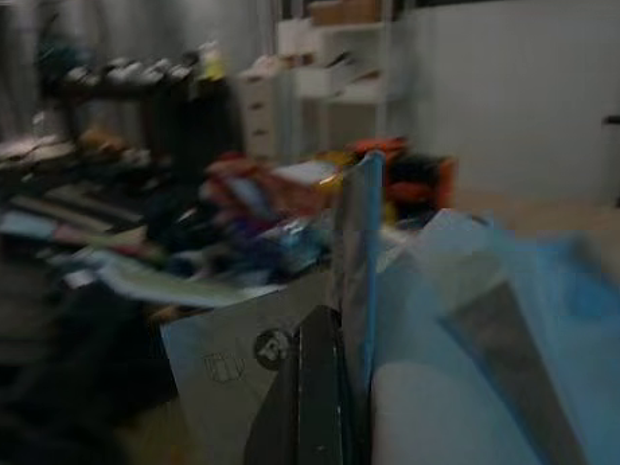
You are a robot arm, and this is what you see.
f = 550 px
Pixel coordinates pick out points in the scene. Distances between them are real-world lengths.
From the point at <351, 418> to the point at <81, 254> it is 17.1 in.
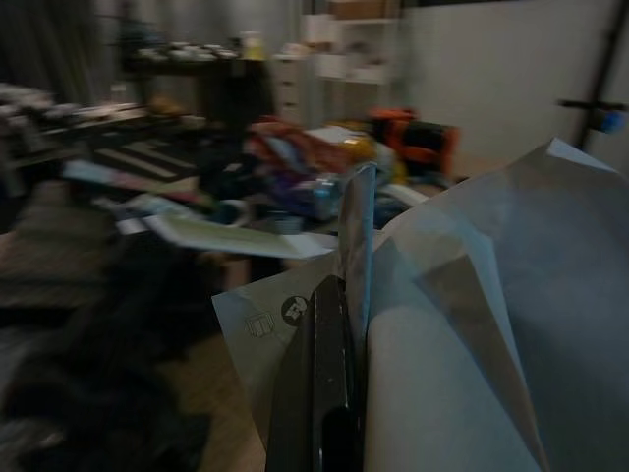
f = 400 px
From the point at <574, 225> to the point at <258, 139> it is 18.0 in.
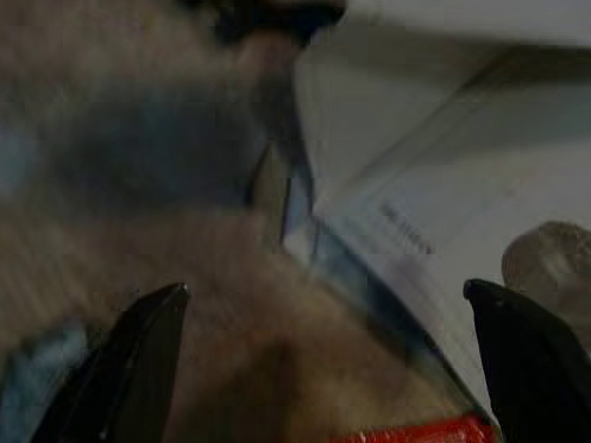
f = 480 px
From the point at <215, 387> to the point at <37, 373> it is 1.8 in.
